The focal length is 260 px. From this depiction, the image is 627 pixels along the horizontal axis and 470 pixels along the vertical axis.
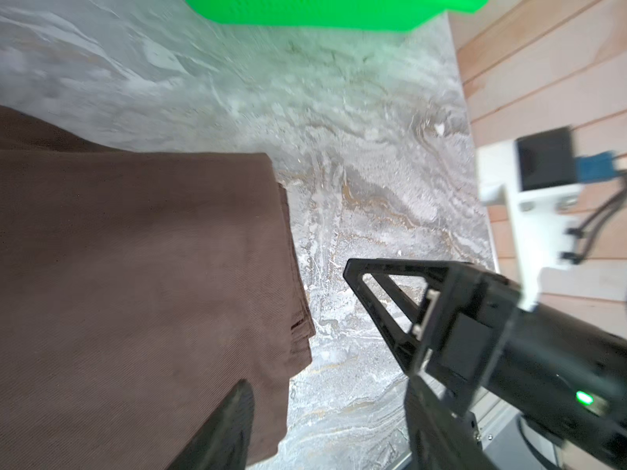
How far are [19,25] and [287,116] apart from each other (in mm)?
211

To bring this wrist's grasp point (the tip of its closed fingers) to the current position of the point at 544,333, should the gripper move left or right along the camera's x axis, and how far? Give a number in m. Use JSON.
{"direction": "right", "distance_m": 0.115}

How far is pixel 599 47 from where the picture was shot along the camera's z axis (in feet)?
1.090

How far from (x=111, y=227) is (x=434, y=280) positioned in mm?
222

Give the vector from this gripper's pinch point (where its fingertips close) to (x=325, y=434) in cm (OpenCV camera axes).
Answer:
(1.0, 16.3, 20.6)

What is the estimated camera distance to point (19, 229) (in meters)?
0.185

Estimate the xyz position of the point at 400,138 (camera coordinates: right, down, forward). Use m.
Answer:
(0.122, -0.125, 0.362)

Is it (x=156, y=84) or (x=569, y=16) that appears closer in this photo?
(x=156, y=84)

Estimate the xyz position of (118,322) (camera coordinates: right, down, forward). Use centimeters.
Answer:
(-13.9, 5.9, 19.6)

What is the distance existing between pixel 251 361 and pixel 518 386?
0.200 m

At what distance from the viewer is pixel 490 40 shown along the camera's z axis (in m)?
0.435

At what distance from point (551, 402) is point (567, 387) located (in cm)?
1.0

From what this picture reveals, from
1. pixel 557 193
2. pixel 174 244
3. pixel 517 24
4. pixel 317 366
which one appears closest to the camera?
pixel 557 193

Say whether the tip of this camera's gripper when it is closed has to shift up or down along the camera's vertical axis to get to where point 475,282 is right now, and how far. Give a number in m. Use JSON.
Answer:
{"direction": "up", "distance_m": 0.030}

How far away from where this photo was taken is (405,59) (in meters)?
0.373

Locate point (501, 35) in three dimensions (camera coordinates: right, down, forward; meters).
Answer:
(0.307, -0.304, 0.421)

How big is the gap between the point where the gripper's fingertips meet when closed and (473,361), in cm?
8.2

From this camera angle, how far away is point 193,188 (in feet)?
0.730

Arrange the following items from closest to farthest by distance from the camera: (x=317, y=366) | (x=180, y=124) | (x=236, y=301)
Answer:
(x=236, y=301) < (x=180, y=124) < (x=317, y=366)

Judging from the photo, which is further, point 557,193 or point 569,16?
point 569,16

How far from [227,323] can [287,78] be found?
0.814 ft

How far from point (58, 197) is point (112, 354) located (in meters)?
0.108

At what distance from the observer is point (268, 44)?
0.294 metres

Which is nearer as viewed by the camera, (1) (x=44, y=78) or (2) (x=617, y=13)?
(1) (x=44, y=78)

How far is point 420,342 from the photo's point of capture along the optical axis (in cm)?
14.3

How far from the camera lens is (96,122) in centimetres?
23.2

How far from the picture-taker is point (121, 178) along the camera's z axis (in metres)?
0.207
